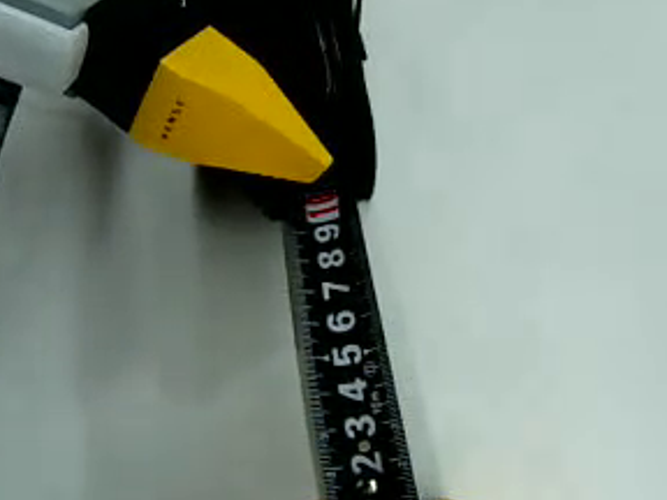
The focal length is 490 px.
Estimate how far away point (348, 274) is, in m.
0.13
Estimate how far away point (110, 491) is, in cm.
13.4
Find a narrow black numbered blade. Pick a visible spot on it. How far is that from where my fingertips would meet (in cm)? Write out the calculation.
Where the fingertips would meet: pixel (395, 483), depth ~ 12.5 cm
Narrow black numbered blade: pixel (357, 429), depth ~ 11.4 cm
Forward = object depth - fingertip depth = 11.4 - 12.5 = -1.1 cm
Right of the fingertips ~ -1.0 cm
Down from the fingertips ~ -2.0 cm
Straight-line distance = sqrt(forward**2 + right**2 + down**2) = sqrt((-1.1)**2 + (-1.0)**2 + (-2.0)**2) = 2.5 cm
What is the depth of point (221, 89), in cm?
10.9
